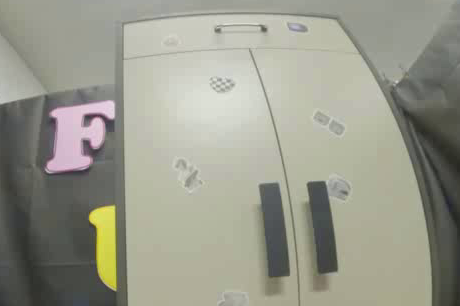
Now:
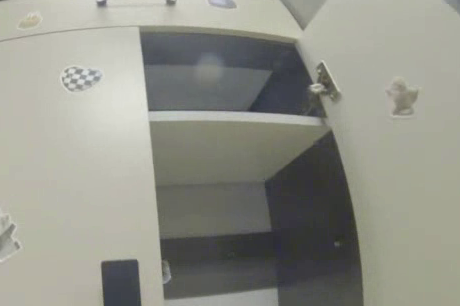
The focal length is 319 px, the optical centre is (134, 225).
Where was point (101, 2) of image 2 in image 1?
[217, 29]
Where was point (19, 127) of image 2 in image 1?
[190, 115]
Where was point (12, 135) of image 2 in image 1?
[187, 120]
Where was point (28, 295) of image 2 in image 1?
[211, 212]
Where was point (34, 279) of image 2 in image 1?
[214, 202]
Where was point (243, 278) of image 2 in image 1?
hidden
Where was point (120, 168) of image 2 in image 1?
[258, 139]
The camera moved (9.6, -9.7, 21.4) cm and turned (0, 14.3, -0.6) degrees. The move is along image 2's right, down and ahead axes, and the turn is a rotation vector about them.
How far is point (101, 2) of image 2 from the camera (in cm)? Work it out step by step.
Same point in image 1: (217, 29)
Lens distortion: too large to triangulate
Depth by eye ≈ 37.6 cm
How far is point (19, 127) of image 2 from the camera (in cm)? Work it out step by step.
Same point in image 1: (190, 115)
Lens distortion: too large to triangulate
Depth by eye ≈ 32.4 cm
